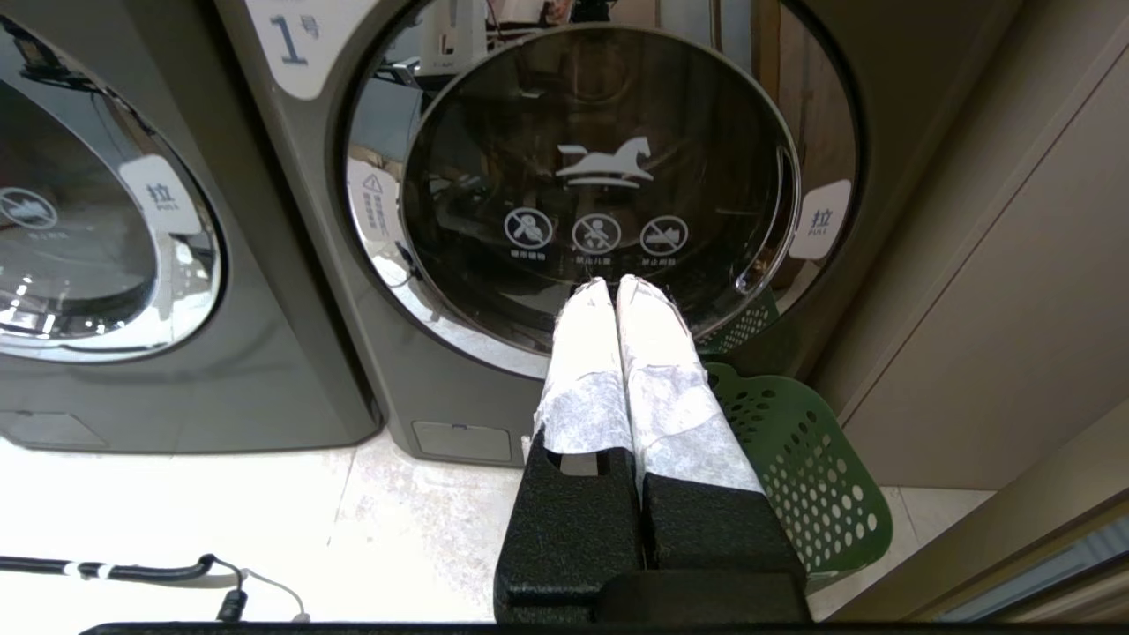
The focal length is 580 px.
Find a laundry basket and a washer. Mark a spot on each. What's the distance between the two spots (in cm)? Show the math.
Laundry basket: at (825, 495), depth ≈ 81.3 cm
Washer: at (174, 351), depth ≈ 81.9 cm
Gap in the image plane ≈ 95.0 cm
Depth gap = 81.9 - 81.3 = 0.6 cm
Straight-line distance = √(gap in the image plane² + depth gap²) = √(95.0² + 0.6²) = 95.0 cm
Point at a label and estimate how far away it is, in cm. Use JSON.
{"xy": [825, 201], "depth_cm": 59.8}
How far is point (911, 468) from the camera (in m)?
0.99
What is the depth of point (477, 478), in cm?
103.3
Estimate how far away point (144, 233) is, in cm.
66.7
